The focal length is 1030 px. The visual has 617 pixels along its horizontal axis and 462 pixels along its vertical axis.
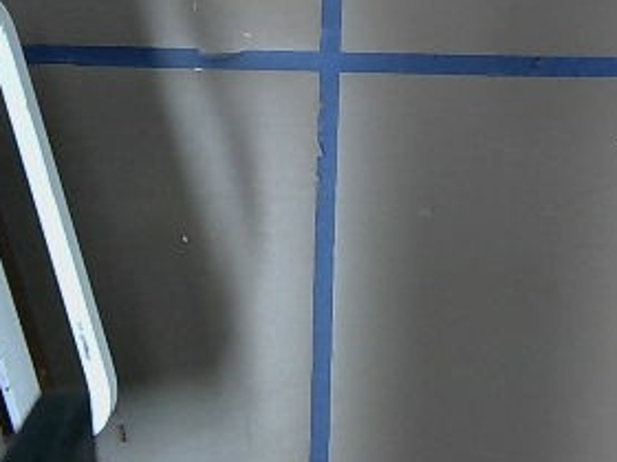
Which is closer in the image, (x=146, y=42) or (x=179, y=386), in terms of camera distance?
(x=146, y=42)

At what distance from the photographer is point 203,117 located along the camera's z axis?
0.499 meters

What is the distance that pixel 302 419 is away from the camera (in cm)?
53.1

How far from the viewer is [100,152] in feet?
1.658

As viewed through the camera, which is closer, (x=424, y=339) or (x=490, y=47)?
(x=490, y=47)

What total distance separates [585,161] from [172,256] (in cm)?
20.7

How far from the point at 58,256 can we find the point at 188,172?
0.517 feet

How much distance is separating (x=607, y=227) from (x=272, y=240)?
0.165 m

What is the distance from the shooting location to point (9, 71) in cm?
34.4

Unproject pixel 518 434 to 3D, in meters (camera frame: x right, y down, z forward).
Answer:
(0.107, 0.103, 0.529)

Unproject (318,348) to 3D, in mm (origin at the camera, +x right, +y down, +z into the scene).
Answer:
(5, 59, 523)

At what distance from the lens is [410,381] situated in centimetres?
52.5

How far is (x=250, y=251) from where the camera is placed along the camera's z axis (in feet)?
1.684

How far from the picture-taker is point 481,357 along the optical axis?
521 millimetres

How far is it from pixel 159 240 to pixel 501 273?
17.0 centimetres

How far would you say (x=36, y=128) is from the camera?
350mm

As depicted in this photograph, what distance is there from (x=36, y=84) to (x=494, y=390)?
27.3cm

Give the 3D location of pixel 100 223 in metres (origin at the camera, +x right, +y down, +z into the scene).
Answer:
(-0.103, -0.004, 0.513)

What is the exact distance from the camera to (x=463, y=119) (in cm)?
49.4

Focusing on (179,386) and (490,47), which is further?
(179,386)

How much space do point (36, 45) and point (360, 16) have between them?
156 millimetres
